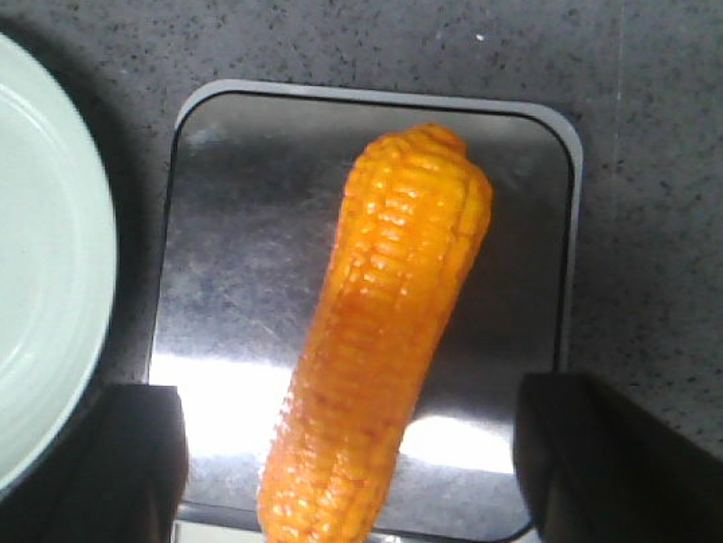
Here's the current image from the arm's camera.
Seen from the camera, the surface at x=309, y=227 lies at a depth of 0.226 m.
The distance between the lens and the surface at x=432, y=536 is 0.225 m.
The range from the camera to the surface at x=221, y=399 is 0.226 m.
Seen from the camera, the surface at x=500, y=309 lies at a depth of 0.221 m.
